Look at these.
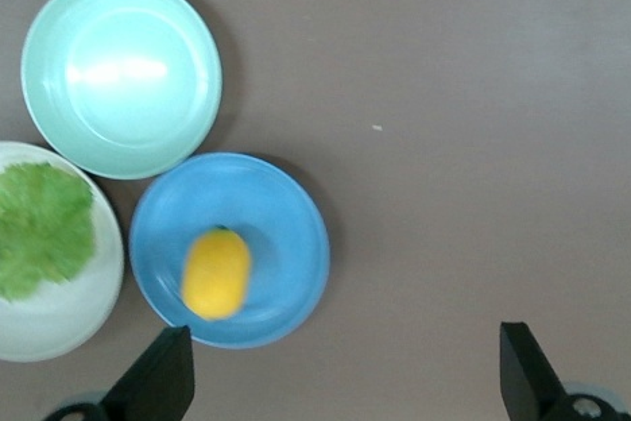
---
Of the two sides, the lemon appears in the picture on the left.
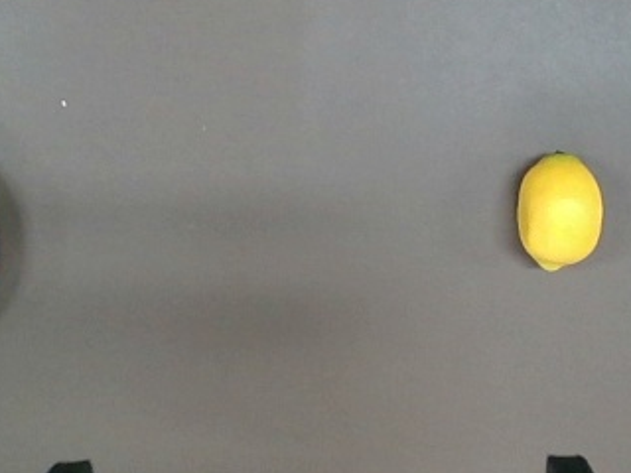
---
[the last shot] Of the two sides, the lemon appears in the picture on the right.
